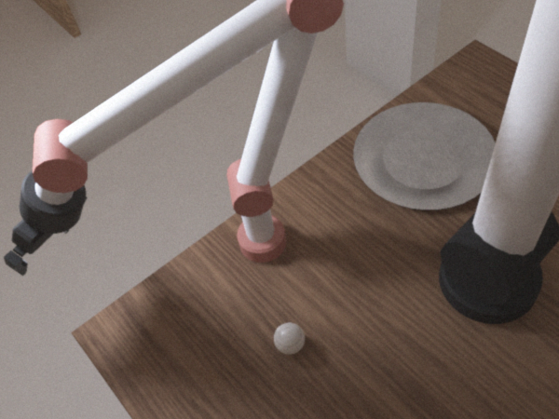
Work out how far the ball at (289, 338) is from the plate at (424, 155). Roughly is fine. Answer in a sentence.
A string stretched from the ball at (289, 338) to the plate at (424, 155) would measure 408 millimeters.

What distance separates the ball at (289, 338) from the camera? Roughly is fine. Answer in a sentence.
The ball at (289, 338) is at a depth of 818 millimeters.

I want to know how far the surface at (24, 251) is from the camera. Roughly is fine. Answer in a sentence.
The distance from the camera to the surface at (24, 251) is 778 millimeters.

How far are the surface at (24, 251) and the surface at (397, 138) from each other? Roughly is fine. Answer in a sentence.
Measured point to point, the surface at (24, 251) and the surface at (397, 138) are 620 millimeters apart.

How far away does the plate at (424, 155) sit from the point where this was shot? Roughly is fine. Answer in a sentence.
The plate at (424, 155) appears at a camera distance of 1028 millimeters.

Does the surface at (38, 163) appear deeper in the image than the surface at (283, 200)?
No.

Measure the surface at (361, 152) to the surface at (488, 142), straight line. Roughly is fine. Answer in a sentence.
The estimated distance from the surface at (488, 142) to the surface at (361, 152) is 211 millimeters.

